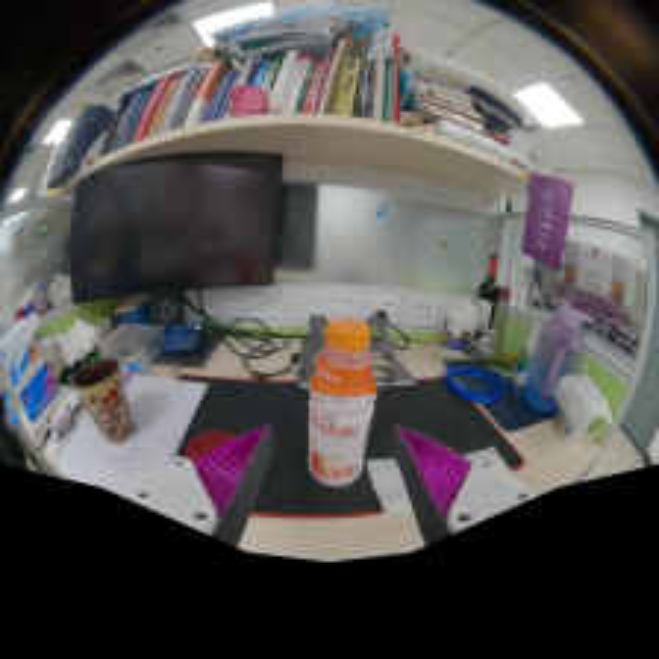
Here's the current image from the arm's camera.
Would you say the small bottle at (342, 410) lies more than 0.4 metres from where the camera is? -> no
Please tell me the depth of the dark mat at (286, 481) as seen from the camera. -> 0.27 metres
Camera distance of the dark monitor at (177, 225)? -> 0.46 metres
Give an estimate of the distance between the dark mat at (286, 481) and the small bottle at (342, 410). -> 0.14 metres
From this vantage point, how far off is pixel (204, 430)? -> 0.33 metres
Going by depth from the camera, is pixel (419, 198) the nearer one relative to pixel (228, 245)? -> no
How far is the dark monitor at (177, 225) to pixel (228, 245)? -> 0.13 metres
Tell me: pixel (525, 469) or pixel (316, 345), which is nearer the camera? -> pixel (525, 469)
